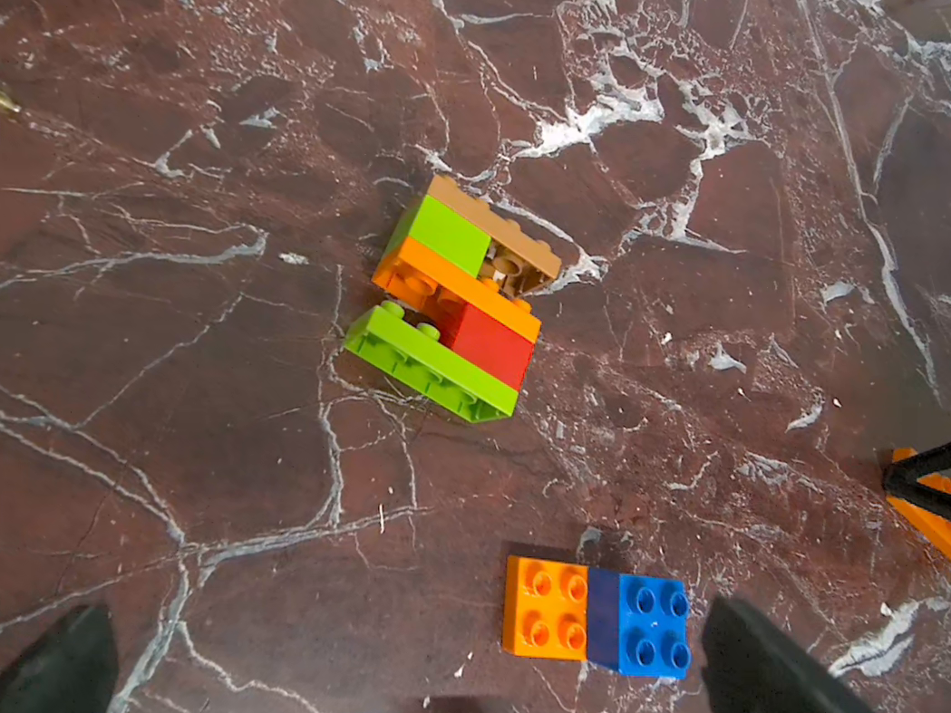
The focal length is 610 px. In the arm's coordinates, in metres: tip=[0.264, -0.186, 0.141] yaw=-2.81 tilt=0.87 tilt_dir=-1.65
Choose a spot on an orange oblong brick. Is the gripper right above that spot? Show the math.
Orange oblong brick: pixel (418, 274)
Going straight down, the gripper lands at: (242, 553)
Offset right in the picture ≈ 0.056 m
Offset up in the picture ≈ 0.094 m
Picture right, in the arm's axes = (cos(yaw), sin(yaw)) = (cos(-2.81), sin(-2.81)) = (-0.946, -0.326)
Picture up, in the arm's axes = (-sin(yaw), cos(yaw)) = (0.326, -0.946)
Move = offset right × picture right + offset up × picture up = 0.056 × (-0.946, -0.326) + 0.094 × (0.326, -0.946) = (-0.022, -0.107) m
Goal = tip + move = (0.264, -0.186) + (-0.022, -0.107) = (0.242, -0.293) m
Length of the move = √((-0.022)² + (-0.107)²) = 0.109 m
Lined up (within 0.02 m)? 0.109 ≥ 0.02, so no
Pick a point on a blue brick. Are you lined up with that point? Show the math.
Blue brick: pixel (641, 607)
Going straight down, the gripper lands at: (242, 553)
Offset right in the picture ≈ 0.142 m
Offset up in the picture ≈ -0.020 m
Picture right, in the arm's axes = (cos(yaw), sin(yaw)) = (cos(-2.81), sin(-2.81)) = (-0.946, -0.326)
Picture up, in the arm's axes = (-sin(yaw), cos(yaw)) = (0.326, -0.946)
Move = offset right × picture right + offset up × picture up = 0.142 × (-0.946, -0.326) + (-0.020) × (0.326, -0.946) = (-0.141, -0.027) m
Goal = tip + move = (0.264, -0.186) + (-0.141, -0.027) = (0.123, -0.213) m
Length of the move = √((-0.141)² + (-0.027)²) = 0.144 m
Lined up (within 0.02 m)? 0.144 ≥ 0.02, so no
